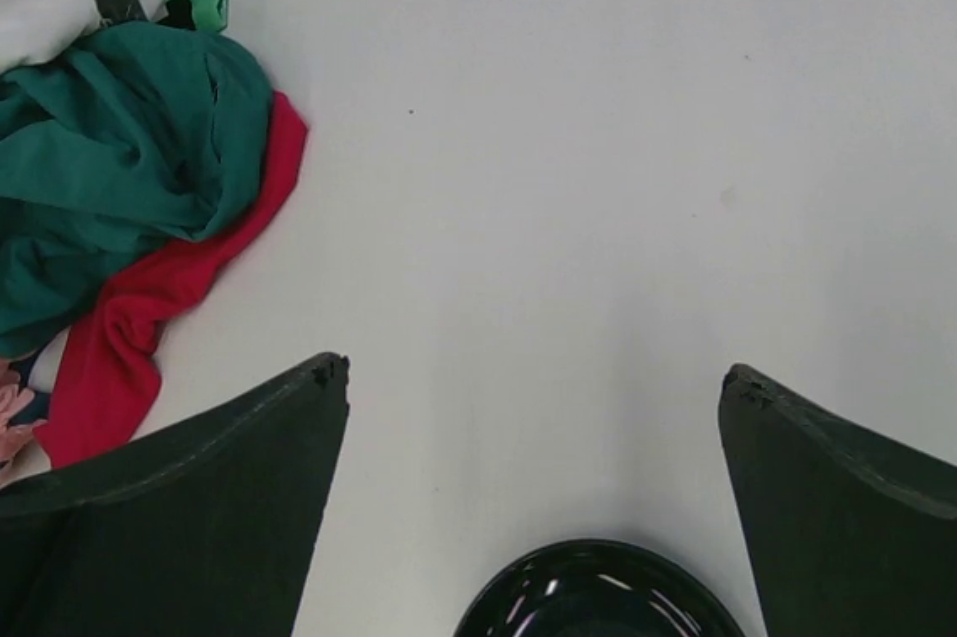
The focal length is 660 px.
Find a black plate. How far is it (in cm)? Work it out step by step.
Pixel: (590, 619)
Edges: (464, 620), (733, 620)
Apparent size = 733 − 464 = 269 px
True size ≈ 12.2 cm
Depth = focal length × true size / apparent size = 660 × 12.2 / 269 = 29.9 cm
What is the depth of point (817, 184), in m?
0.338
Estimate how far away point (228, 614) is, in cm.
9.5
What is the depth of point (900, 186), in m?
0.323
